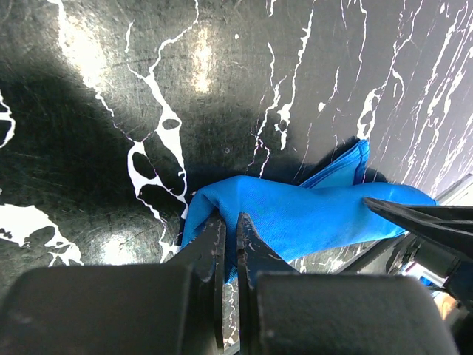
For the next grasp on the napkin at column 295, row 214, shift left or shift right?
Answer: right
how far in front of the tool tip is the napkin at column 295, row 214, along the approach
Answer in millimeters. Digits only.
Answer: 13
